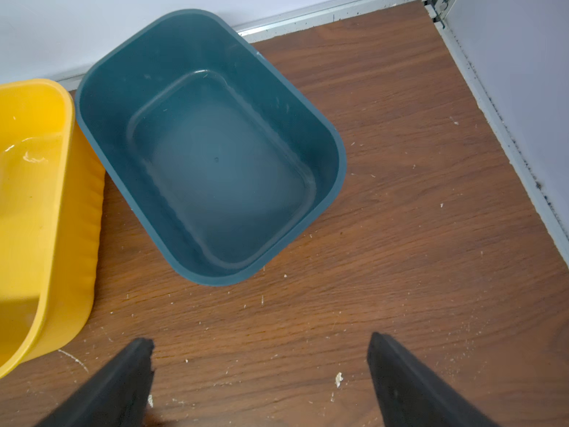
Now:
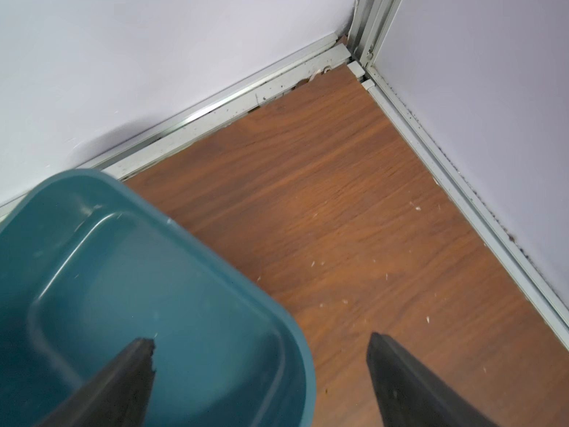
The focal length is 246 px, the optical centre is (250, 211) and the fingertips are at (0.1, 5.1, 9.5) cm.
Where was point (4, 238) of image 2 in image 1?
[134, 47]
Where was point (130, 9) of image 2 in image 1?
out of view
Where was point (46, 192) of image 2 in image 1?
[171, 20]
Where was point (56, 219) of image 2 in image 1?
[167, 52]
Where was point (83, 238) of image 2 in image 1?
[176, 82]
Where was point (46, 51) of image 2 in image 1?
out of view
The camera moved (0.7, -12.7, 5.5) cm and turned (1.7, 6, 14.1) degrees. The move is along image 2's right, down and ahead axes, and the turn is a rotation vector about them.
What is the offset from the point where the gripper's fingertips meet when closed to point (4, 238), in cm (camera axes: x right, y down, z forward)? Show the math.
Match in image 1: (134, 47)
Lens distortion: small, but non-square pixels can throw off triangulation
Estimated depth ≈ 17.3 cm
Right of the camera ≈ -17.4 cm
Down from the camera ≈ 1.7 cm
Offset = (right, down, depth) - fingertips = (-17.4, 1.7, 17.3) - (0.1, 5.1, 9.5) = (-17.5, -3.4, 7.8) cm
Would the fingertips close on that exact spot? no
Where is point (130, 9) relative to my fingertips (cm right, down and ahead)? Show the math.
Match in image 1: out of view, so can't triangulate
Estimated depth ≈ 17.6 cm
Right of the camera ≈ -8.6 cm
Down from the camera ≈ -13.5 cm
Offset = (right, down, depth) - fingertips = (-8.6, -13.5, 17.6) - (0.1, 5.1, 9.5) = (-8.7, -18.6, 8.1) cm
Would the fingertips close on that exact spot? no
